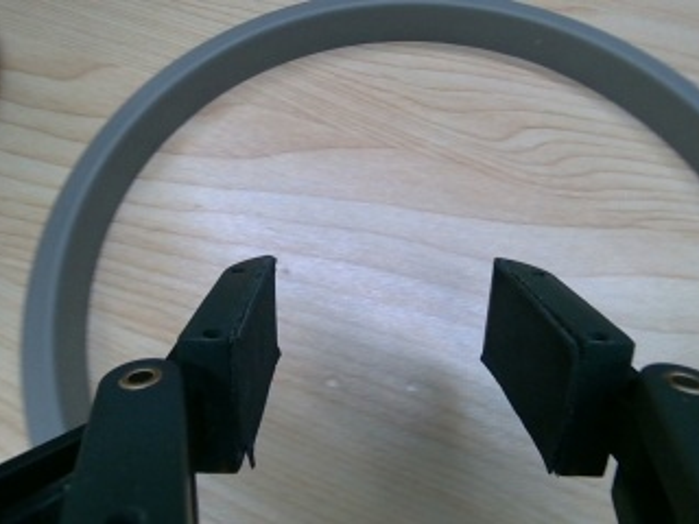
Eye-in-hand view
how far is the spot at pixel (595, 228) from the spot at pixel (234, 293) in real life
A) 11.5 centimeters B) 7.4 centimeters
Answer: A
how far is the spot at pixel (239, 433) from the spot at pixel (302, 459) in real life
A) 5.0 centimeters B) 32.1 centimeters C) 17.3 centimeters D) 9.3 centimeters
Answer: A
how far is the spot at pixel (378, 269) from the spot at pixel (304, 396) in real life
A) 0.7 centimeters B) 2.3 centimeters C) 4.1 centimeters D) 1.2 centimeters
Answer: C
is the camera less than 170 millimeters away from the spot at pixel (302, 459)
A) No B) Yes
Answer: B
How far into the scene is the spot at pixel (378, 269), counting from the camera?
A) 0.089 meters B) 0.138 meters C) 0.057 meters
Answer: B
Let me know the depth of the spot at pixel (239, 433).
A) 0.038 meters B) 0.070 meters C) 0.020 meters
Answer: B
